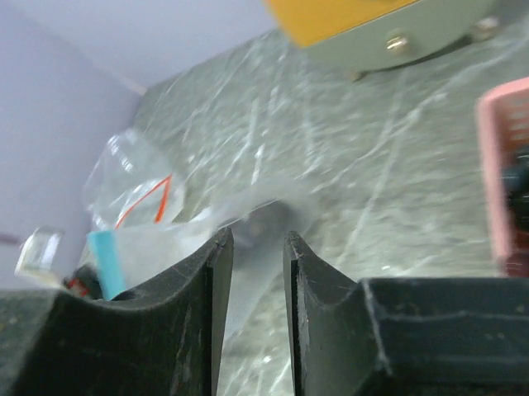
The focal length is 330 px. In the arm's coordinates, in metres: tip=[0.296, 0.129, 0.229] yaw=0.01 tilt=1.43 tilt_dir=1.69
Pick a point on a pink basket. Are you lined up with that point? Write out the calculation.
Pink basket: at (502, 115)
Where the gripper would land if it went straight down: (409, 305)
Gap right in the picture ≈ 0.116 m
Gap up in the picture ≈ 0.120 m
Picture right, in the arm's axes = (cos(yaw), sin(yaw)) = (cos(0.01), sin(0.01)) = (1.000, 0.010)
Picture up, in the arm's axes = (-sin(yaw), cos(yaw)) = (-0.010, 1.000)
Move = gap right * picture right + gap up * picture up = 0.116 * (1.000, 0.010) + 0.120 * (-0.010, 1.000) = (0.115, 0.121) m
New position = tip + move = (0.296, 0.129) + (0.115, 0.121) = (0.411, 0.250) m
Length of the move = sqrt(0.115^2 + 0.121^2) = 0.167 m
Lined up (within 0.02 m)? 0.167 >= 0.02, so no
